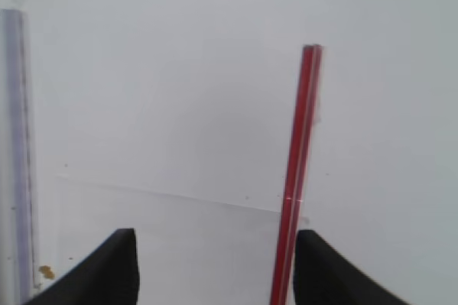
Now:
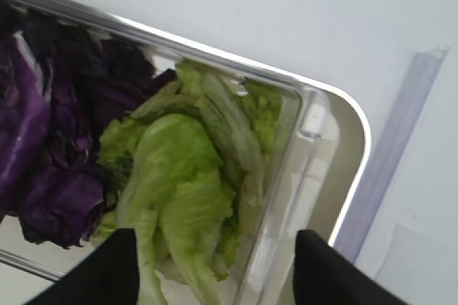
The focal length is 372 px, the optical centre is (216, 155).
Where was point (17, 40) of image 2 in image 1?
out of view
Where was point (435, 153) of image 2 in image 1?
[56, 100]
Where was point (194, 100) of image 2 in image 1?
out of view
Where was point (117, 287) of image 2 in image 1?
on the gripper
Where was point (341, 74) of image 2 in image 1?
out of view
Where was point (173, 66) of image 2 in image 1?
out of view
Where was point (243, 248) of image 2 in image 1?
out of view
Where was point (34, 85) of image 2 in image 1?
out of view
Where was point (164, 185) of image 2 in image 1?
out of view
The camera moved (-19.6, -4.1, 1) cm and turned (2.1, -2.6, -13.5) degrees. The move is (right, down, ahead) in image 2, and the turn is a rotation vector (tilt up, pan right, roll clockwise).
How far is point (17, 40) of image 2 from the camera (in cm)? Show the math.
Same point in image 1: out of view, so can't triangulate
Estimated depth ≈ 19.2 cm
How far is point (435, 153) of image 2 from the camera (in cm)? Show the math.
Same point in image 1: (56, 100)
Lens distortion: small
Without the rotation = (56, 100) rotated by (-2.1, 2.6, 13.5) degrees = (92, 82)
Disparity in x = 92 − 435 = -343 px
Pixels from centre = 92 − 216 = -124 px
Depth = (focal length × move right − pixels from centre × move ahead) / disparity = (372 × (-19.6) − (-124) × 1) / (-343) = (-7291.2 − (-124)) / (-343) = -7167.2 / (-343) = 20.9 cm
